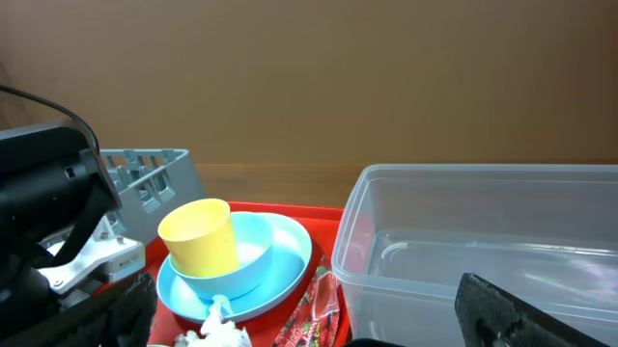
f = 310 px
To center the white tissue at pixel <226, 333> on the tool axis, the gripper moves 6.9 centimetres to the left and 16.6 centimetres down.
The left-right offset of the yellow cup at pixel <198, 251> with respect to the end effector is 10.6 centimetres to the left.
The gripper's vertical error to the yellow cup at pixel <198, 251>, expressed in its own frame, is 12.4 centimetres down.
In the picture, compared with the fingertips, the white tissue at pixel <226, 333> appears lower.
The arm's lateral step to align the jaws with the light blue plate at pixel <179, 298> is 13.9 centimetres to the left.
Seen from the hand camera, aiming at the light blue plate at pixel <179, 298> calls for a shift down.
